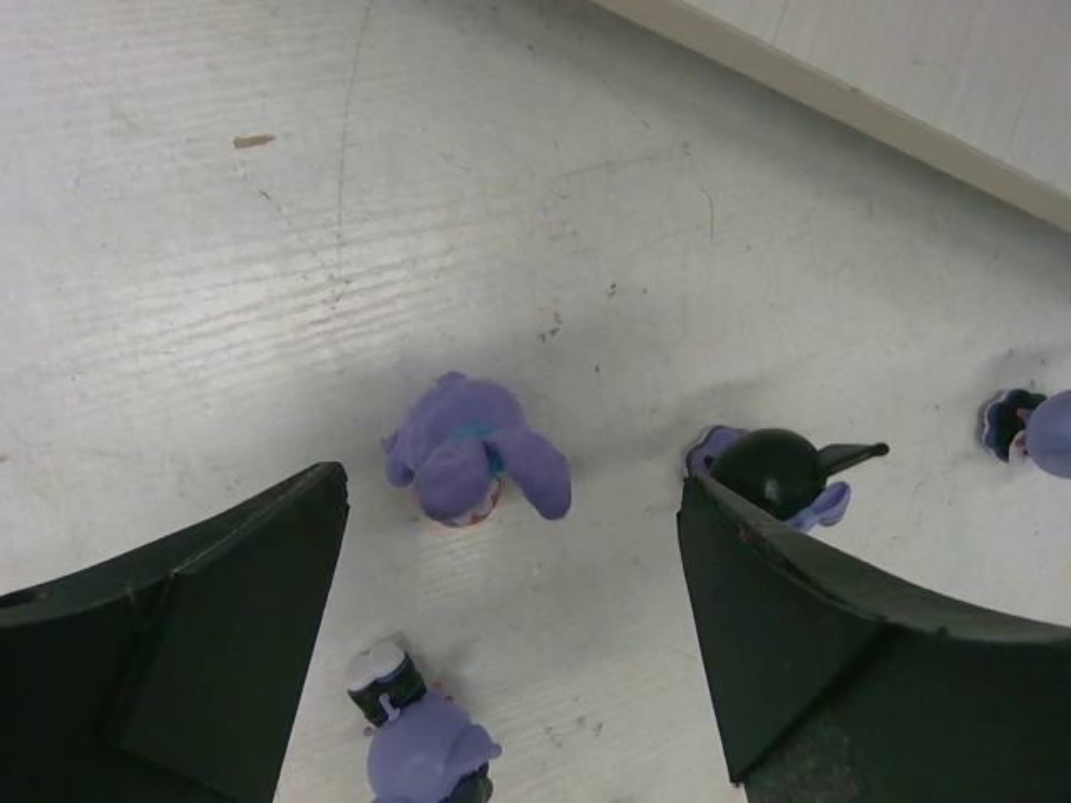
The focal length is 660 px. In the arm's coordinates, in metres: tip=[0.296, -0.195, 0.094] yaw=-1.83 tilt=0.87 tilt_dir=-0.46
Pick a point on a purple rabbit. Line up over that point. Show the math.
Purple rabbit: at (466, 435)
Going straight down, the gripper lands at: (508, 483)
Offset right in the image ≈ -0.008 m
Offset up in the image ≈ 0.010 m
Image right, in the arm's axes = (cos(yaw), sin(yaw)) = (cos(-1.83), sin(-1.83)) = (-0.256, -0.967)
Image up, in the arm's axes = (-sin(yaw), cos(yaw)) = (0.967, -0.256)
Move = offset right × image right + offset up × image up = -0.008 × (-0.256, -0.967) + 0.010 × (0.967, -0.256) = (0.012, 0.005) m
New position = tip + move = (0.296, -0.195) + (0.012, 0.005) = (0.308, -0.190) m
Distance to move = √(0.012² + 0.005²) = 0.013 m
Lined up before the move (within 0.02 m)? 0.013 < 0.02, so yes
